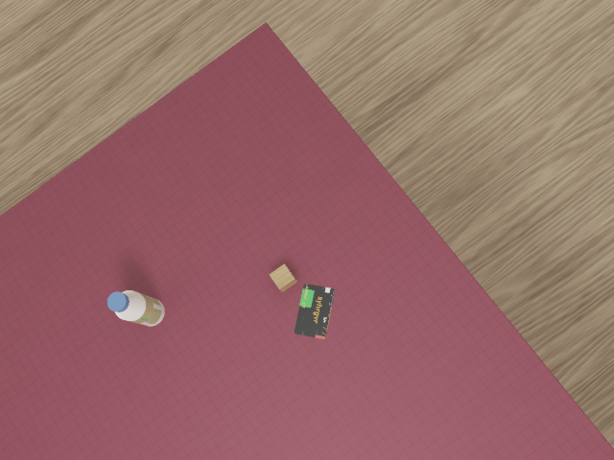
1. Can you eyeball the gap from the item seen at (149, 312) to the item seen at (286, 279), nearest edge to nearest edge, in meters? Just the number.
0.20
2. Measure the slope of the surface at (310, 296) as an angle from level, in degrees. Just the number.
0
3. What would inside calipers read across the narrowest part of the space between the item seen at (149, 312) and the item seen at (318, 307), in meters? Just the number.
0.23
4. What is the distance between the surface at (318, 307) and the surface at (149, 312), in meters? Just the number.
0.28
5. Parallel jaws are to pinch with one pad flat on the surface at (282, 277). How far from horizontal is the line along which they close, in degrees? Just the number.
90
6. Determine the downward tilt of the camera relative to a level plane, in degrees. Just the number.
74
